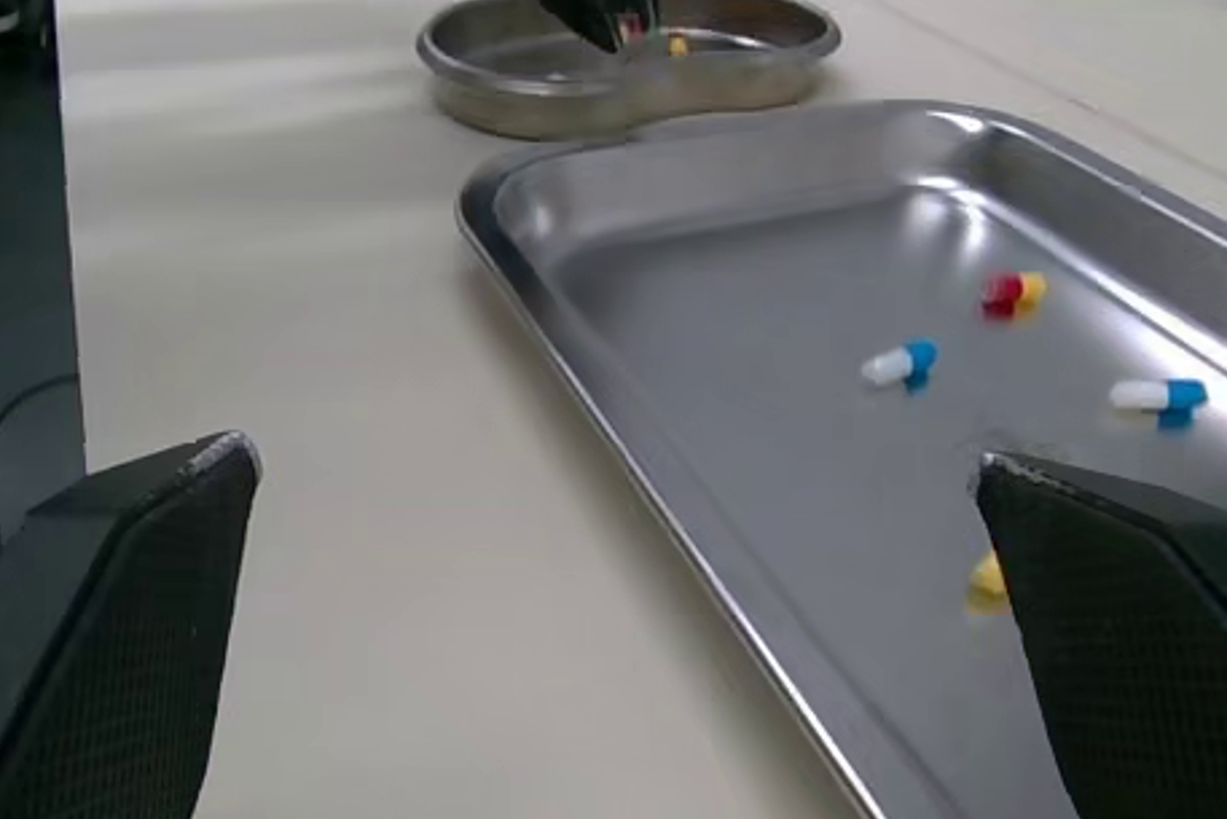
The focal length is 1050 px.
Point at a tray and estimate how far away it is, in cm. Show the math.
Pixel: (524, 49)
Edges: (434, 71), (836, 48)
Size in pixels = √((836 − 434)² + (71 − 48)²) = 403 px
True size ≈ 16.0 cm
Depth = focal length × true size ÷ size in pixels = 1050 × 16.0 ÷ 403 = 41.7 cm
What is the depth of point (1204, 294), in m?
0.299
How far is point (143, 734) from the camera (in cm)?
7.2
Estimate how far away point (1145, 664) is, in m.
0.075
